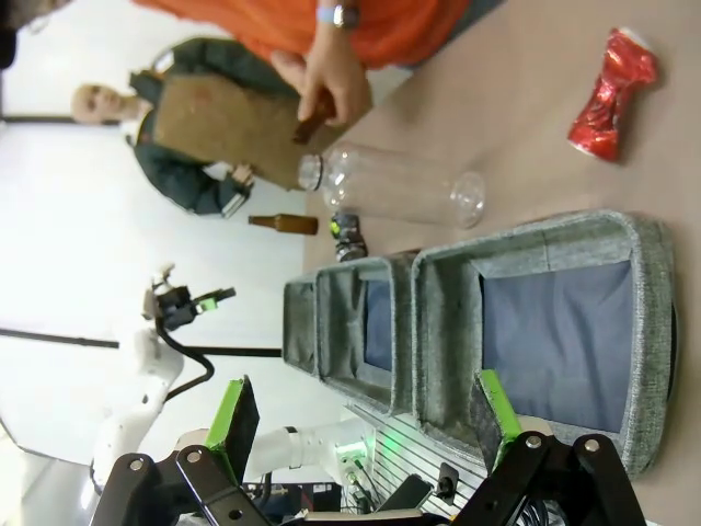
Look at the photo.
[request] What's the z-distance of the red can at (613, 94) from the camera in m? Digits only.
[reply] 0.267
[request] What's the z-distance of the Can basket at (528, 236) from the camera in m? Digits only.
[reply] 0.341
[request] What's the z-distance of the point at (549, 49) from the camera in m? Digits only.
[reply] 0.375
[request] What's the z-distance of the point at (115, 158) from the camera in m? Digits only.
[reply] 1.376
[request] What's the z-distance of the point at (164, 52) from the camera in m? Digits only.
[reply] 1.219
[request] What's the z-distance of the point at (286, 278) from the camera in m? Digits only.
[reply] 1.559
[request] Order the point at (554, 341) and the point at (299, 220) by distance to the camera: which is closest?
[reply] point at (554, 341)
